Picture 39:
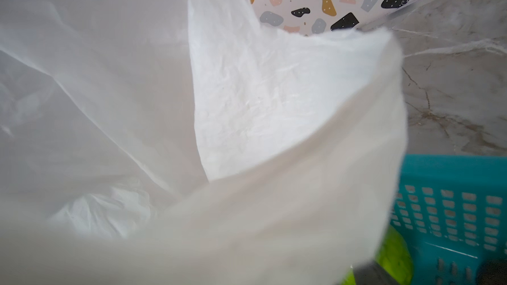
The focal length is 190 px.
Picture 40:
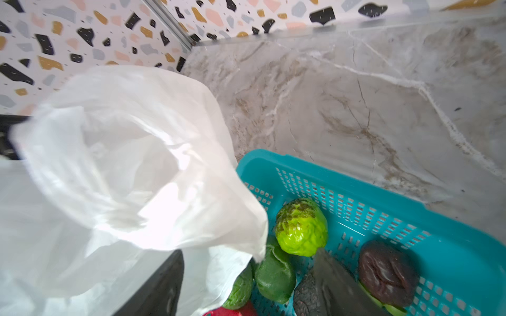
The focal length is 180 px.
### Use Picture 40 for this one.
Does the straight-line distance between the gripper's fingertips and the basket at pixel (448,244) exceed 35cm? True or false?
false

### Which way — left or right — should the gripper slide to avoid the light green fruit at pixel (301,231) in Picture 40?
left

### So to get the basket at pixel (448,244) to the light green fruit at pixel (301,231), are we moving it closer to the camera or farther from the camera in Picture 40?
farther

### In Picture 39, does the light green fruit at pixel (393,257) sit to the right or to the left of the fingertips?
right

